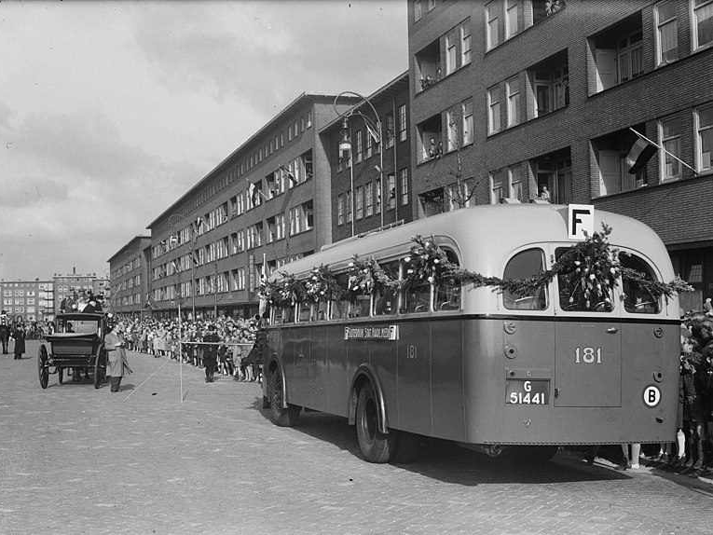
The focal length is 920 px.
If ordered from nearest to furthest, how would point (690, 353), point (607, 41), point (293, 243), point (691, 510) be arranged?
1. point (691, 510)
2. point (690, 353)
3. point (607, 41)
4. point (293, 243)

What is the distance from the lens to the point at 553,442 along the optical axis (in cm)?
955

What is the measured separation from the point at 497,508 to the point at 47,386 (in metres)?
21.7

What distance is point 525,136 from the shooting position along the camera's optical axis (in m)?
29.6

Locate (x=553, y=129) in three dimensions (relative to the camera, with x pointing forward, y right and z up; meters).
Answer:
(28.08, 6.00, 4.23)

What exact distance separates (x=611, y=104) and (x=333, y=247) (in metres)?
13.1

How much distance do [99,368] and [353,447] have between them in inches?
594

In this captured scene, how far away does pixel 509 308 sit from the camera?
31.5 ft

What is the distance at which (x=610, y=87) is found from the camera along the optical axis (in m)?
25.4

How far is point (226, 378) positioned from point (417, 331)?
71.6 ft

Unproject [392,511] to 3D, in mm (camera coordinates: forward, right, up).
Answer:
(8767, 347, -2325)

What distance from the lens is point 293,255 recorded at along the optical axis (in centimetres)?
5933

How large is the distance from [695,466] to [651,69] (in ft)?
48.1

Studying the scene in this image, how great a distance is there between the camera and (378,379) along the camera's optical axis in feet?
38.9

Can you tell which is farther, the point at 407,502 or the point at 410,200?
the point at 410,200

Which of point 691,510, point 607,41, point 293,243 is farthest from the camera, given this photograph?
point 293,243

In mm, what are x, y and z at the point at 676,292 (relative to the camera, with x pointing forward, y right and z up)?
(10122, 3516, -272)

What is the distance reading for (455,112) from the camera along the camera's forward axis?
113ft

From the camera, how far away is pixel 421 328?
10.6 m

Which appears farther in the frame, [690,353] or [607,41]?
[607,41]

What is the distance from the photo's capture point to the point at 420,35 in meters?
37.4

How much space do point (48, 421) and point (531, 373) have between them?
11.2m

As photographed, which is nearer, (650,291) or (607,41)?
(650,291)
